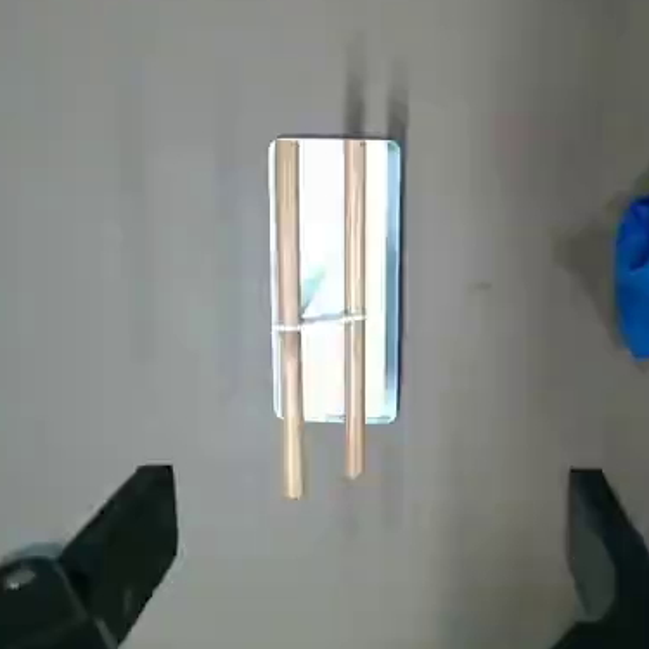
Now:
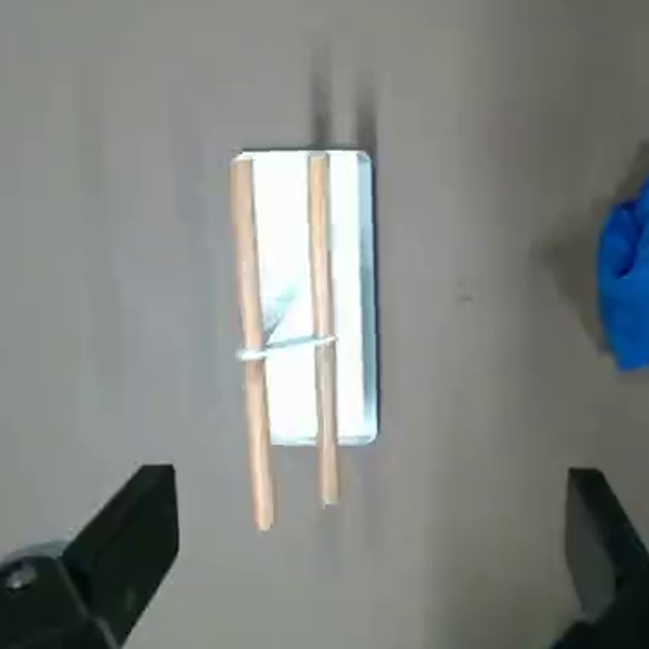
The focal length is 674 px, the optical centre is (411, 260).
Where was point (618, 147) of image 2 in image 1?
[637, 147]
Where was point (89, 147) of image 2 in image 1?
[133, 131]
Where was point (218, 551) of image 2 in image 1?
[239, 525]
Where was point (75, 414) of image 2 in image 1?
[107, 388]
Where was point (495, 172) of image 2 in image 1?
[520, 166]
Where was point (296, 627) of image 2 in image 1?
[312, 603]
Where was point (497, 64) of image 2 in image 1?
[525, 64]
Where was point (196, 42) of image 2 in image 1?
[240, 34]
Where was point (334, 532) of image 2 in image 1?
[352, 510]
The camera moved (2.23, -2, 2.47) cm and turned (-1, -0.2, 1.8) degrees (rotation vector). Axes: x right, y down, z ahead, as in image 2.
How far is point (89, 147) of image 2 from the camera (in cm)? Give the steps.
In image 1: (133, 131)
Lens distortion: small
Without the rotation = (133, 131) rotated by (1, 0.2, -1.8) degrees = (131, 128)
Parallax in x = 131 − 89 = 42 px
Pixels from centre = 131 − 411 = -280 px
Depth = (focal length × move right − pixels from centre × move ahead) ÷ parallax = (674 × 2.23 − (-280) × 2.47) ÷ 42 = (1503.02 − (-691.6)) ÷ 42 = 2194.62 ÷ 42 = 52.3 cm
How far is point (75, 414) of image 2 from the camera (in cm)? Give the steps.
In image 1: (107, 388)
Lens distortion: small
Without the rotation = (107, 388) rotated by (1, 0.2, -1.8) degrees = (115, 385)
Parallax in x = 115 − 75 = 40 px
Pixels from centre = 115 − 411 = -296 px
Depth = (focal length × move right − pixels from centre × move ahead) ÷ parallax = (674 × 2.23 − (-296) × 2.47) ÷ 40 = (1503.02 − (-731.12)) ÷ 40 = 2234.14 ÷ 40 = 55.9 cm
